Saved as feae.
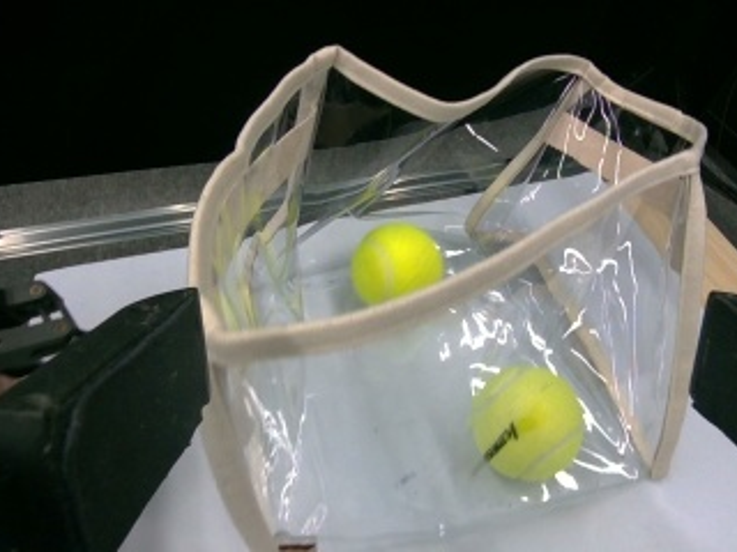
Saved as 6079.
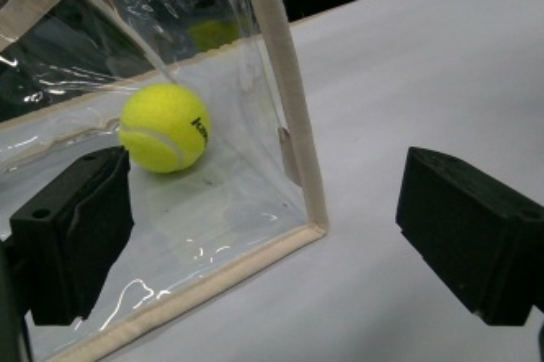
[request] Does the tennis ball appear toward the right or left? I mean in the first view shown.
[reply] right
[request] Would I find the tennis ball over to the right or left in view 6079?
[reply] left
